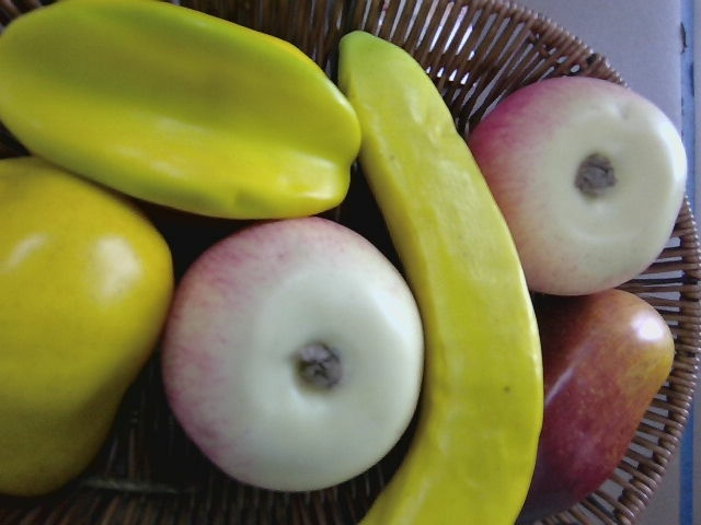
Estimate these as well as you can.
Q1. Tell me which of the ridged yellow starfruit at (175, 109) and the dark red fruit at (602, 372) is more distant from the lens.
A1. The dark red fruit.

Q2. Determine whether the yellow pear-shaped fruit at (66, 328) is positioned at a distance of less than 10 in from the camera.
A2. Yes.

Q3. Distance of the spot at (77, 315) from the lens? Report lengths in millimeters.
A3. 111 mm.

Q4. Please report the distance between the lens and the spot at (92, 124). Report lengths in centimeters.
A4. 12.3 cm.

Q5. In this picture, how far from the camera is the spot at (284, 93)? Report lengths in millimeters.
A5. 140 mm.

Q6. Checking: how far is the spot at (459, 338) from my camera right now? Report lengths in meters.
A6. 0.145 m.

